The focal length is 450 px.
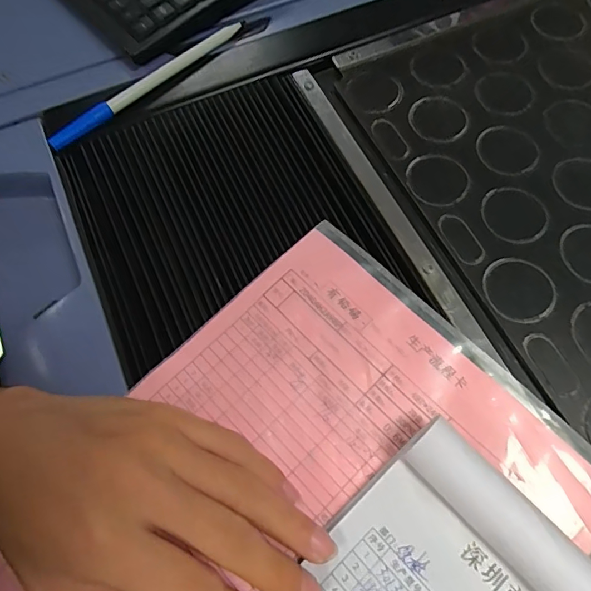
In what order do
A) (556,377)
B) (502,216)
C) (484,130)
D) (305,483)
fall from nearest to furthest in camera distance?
1. (305,483)
2. (556,377)
3. (502,216)
4. (484,130)

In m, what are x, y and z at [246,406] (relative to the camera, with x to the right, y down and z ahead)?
(-0.026, 0.058, 0.234)

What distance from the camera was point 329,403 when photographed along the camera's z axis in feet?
0.77

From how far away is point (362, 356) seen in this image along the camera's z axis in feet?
0.80

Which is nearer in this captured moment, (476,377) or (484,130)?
(476,377)

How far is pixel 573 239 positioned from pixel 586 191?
3.8 centimetres

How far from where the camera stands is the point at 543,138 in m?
0.31

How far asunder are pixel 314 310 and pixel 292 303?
0.043 ft

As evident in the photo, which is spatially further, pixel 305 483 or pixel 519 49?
pixel 519 49

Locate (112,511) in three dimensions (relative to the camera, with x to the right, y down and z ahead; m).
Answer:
(-0.067, 0.079, 0.163)

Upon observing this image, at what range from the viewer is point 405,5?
0.37m

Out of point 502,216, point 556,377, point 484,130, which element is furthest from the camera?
point 484,130

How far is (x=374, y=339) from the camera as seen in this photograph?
24.8cm

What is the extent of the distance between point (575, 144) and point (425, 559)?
28.0cm

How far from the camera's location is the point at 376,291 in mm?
255

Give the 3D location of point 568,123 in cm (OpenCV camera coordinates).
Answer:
(19.2, -12.1, 31.4)

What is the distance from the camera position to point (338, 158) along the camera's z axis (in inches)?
12.27

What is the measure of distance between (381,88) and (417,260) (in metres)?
0.14

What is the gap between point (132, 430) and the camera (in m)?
0.19

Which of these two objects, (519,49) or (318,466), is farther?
(519,49)

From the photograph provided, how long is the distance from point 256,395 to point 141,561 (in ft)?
0.31

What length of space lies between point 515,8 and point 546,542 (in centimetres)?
38.7

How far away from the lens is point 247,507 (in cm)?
18.8
